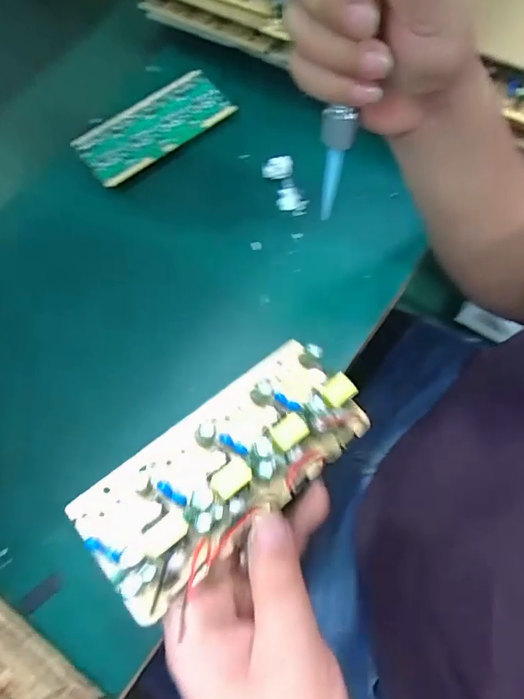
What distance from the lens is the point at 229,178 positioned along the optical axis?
42.8cm

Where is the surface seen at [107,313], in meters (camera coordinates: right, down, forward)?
(-0.132, -0.031, 0.398)

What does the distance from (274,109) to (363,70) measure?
0.797 ft

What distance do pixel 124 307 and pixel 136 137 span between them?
0.162m

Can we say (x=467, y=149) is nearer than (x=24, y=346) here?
Yes

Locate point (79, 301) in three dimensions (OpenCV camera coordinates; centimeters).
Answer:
(-15.6, -4.1, 39.6)

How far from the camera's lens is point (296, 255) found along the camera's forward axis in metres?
0.402

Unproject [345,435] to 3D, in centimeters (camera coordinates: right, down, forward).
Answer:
(4.2, 4.4, 23.8)

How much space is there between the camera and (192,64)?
0.462 meters

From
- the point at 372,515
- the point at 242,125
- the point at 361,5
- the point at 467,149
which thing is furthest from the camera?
the point at 242,125

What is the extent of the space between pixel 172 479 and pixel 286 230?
26.4cm

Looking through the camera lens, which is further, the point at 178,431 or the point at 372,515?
the point at 372,515

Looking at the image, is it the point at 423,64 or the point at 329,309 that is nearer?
the point at 423,64

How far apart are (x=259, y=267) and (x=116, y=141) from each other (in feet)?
0.585

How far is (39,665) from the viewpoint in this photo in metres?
0.279

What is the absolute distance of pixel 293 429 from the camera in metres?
0.220

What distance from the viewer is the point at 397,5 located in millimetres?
197

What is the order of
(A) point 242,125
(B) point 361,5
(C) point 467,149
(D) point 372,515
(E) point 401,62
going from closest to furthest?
(B) point 361,5, (E) point 401,62, (C) point 467,149, (D) point 372,515, (A) point 242,125

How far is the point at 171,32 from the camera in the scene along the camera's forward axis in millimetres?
468

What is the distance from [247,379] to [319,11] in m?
0.173

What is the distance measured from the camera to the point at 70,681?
0.921 feet

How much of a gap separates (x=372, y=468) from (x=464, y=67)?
32.2 centimetres

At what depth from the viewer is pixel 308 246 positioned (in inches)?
15.91
